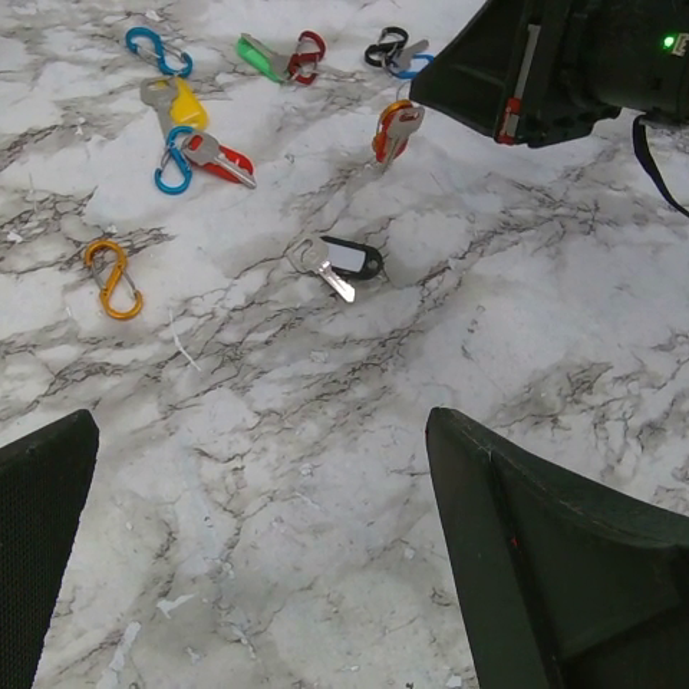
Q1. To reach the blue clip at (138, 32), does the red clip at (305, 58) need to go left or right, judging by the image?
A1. left

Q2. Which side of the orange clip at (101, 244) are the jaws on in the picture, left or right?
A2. right

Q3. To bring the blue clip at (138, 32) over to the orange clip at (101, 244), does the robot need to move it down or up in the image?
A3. down

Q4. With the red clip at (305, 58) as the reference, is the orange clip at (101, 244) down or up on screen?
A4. down

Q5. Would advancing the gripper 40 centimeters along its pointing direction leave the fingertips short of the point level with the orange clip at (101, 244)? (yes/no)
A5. no

